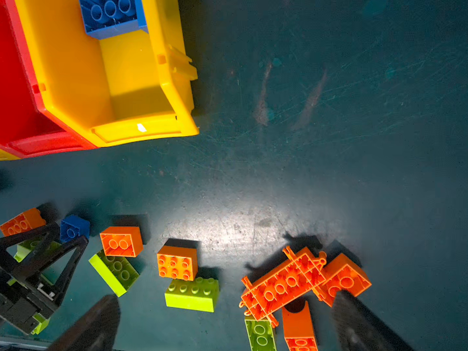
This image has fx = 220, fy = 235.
(1) What 3D move in camera directions (left/right, up/down, forward/back) takes the orange brick @ (x=176, y=258) to the position of the yellow plastic bin @ (x=113, y=86)? Measure in mm.
Solution: left 68, then up 193, then back 23
(2) For grasp planning: is the width of the orange brick @ (x=176, y=258) less than 110 millimetres? True or false?
Solution: True.
